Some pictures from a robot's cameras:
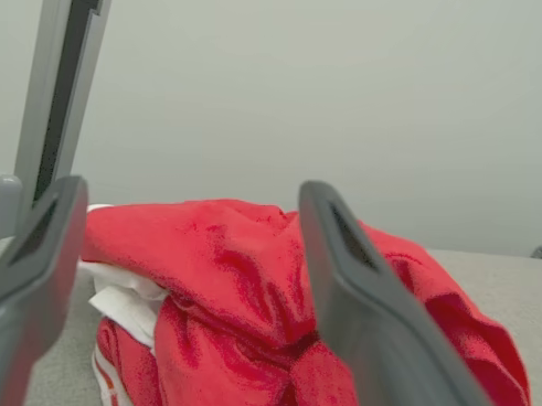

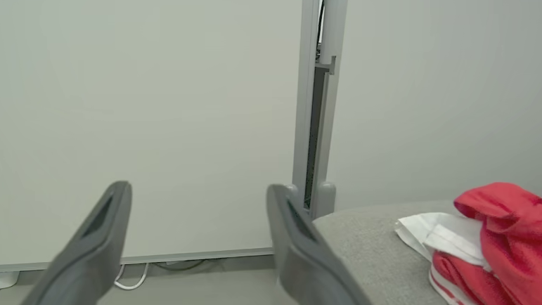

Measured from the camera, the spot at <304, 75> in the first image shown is 76.5 centimetres away.
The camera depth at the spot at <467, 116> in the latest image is 76.6 centimetres.
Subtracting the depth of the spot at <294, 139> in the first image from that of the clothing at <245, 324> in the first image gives -56.2 centimetres.
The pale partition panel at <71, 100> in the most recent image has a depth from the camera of 58.8 centimetres.
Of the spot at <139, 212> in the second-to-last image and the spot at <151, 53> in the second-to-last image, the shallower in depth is the spot at <139, 212> in the second-to-last image.
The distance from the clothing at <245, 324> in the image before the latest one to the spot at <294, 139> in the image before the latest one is 58.4 centimetres.
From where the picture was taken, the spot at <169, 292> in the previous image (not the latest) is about 28.9 centimetres away.
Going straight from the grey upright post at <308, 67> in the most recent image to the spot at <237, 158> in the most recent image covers 21.8 centimetres.
